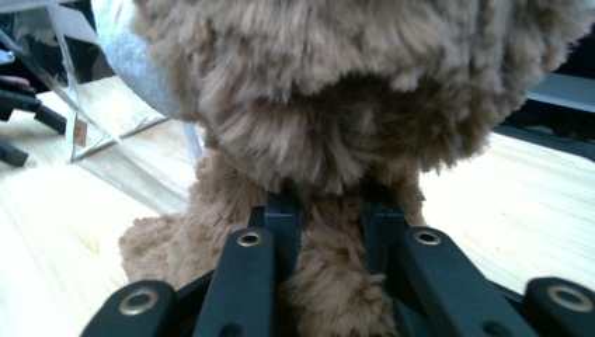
Question: Can you tell how far pixel x=14, y=254 is from the camera (centimeters)? Leave out the unit.
Answer: 25.6

Question: Can you tell how far pixel x=237, y=232 is from the camera (centimeters)? Leave out the unit.
Answer: 7.3

Question: Can you tell how far pixel x=533, y=245 is from the camera (centimeters)? Leave out the unit.
Answer: 27.7

Question: Can you tell how far pixel x=28, y=257 is from the camera (centimeters)? Leave out the unit.
Answer: 25.4

